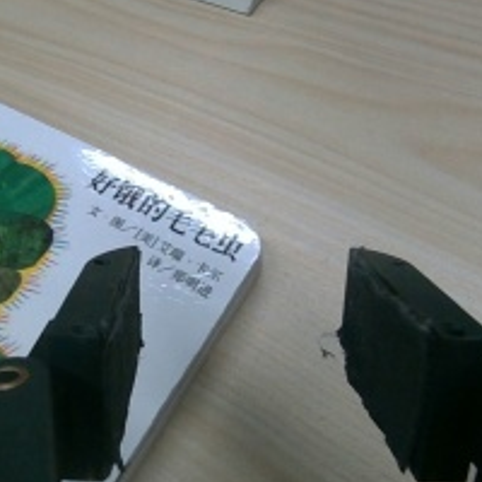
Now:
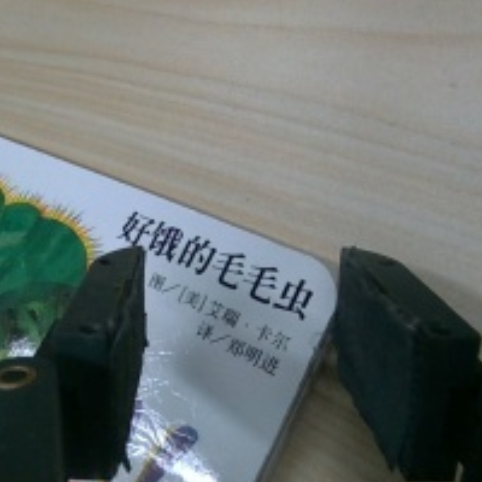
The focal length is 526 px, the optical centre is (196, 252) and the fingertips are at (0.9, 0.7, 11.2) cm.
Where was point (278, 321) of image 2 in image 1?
[214, 261]
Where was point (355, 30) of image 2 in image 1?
[308, 83]
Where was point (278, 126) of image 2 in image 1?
[238, 132]
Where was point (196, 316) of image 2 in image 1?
[148, 251]
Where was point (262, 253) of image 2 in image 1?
[208, 213]
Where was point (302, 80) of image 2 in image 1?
[263, 106]
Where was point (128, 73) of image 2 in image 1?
[119, 72]
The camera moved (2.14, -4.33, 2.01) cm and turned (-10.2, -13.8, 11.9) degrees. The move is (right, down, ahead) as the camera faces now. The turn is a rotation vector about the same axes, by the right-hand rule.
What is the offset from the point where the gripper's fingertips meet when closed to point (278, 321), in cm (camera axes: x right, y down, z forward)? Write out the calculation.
Same point in image 1: (214, 261)
Lens distortion: small
Without the rotation = (214, 261) rotated by (10.2, 13.8, -11.9) degrees = (336, 148)
Parallax in y = 148 - 321 = -173 px
Pixels from centre = 148 - 252 = -104 px
Depth = (focal length × move down - pixels from centre × move ahead) / parallax = (526 × (-4.33) - (-104) × 2.01) / (-173) = (-2277.58 - (-209.04)) / (-173) = -2068.54 / (-173) = 12.0 cm
Right of the camera = (x - centre x) × depth / focal length = (278 - 196) × 12.0 / 526 = 1.9 cm
Down from the camera = (y - centre y) × depth / focal length = (321 - 252) × 12.0 / 526 = 1.6 cm
Offset = (right, down, depth) - fingertips = (1.9, 1.6, 12.0) - (0.9, 0.7, 11.2) = (1.0, 0.9, 0.8) cm
Would the fingertips close on that exact spot? maybe
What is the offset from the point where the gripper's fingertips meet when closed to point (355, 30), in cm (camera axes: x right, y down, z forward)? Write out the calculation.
Same point in image 1: (308, 83)
Lens distortion: small
Without the rotation = (308, 83) rotated by (10.2, 13.8, -11.9) degrees = (410, -85)
Parallax in y = -85 - 30 = -115 px
Pixels from centre = -85 - 252 = -337 px
Depth = (focal length × move down - pixels from centre × move ahead) / parallax = (526 × (-4.33) - (-337) × 2.01) / (-115) = (-2277.58 - (-677.37)) / (-115) = -1600.21 / (-115) = 13.9 cm
Right of the camera = (x - centre x) × depth / focal length = (355 - 196) × 13.9 / 526 = 4.2 cm
Down from the camera = (y - centre y) × depth / focal length = (30 - 252) × 13.9 / 526 = -5.9 cm
Offset = (right, down, depth) - fingertips = (4.2, -5.9, 13.9) - (0.9, 0.7, 11.2) = (3.3, -6.6, 2.7) cm
Would the fingertips close on that exact spot? no
